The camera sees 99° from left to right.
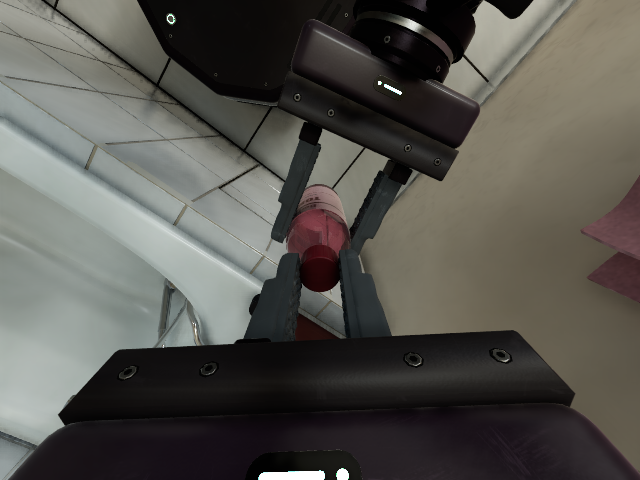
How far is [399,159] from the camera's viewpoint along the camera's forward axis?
167mm

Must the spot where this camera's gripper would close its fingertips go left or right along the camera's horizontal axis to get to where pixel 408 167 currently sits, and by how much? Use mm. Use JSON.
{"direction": "right", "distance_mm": 58}

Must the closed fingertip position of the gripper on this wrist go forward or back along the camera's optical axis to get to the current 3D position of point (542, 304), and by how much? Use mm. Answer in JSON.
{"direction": "forward", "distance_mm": 174}

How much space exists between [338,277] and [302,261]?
2.2 centimetres

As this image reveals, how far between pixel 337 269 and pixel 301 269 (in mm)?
20

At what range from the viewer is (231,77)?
2.080 ft

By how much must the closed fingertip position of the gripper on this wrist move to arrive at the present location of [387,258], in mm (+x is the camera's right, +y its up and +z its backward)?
(183, -34, -574)

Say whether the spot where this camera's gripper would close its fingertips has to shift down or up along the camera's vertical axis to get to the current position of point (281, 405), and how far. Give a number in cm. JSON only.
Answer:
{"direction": "down", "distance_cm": 1.9}

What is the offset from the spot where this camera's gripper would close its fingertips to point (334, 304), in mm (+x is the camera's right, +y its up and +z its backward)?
(28, -108, -357)

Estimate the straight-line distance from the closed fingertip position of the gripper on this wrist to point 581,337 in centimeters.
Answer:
31.2

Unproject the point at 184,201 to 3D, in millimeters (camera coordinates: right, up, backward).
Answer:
(-224, 64, -451)

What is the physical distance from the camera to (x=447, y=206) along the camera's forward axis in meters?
0.65

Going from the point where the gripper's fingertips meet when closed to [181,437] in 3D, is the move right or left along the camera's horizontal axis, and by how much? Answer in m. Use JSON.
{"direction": "left", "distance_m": 0.027}

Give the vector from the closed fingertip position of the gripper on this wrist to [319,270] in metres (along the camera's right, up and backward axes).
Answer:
(0.000, -0.001, 0.013)

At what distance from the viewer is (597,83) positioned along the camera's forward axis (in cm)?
48.1

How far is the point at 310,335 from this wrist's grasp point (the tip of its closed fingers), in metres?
0.34

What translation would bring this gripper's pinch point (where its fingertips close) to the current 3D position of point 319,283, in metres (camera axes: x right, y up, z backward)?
(0.000, -0.009, 0.010)

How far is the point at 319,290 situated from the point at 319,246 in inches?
0.99

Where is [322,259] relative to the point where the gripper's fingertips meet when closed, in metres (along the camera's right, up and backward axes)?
(0.001, 0.005, 0.016)

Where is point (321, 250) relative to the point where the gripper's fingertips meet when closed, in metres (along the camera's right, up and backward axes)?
(0.001, 0.010, 0.009)
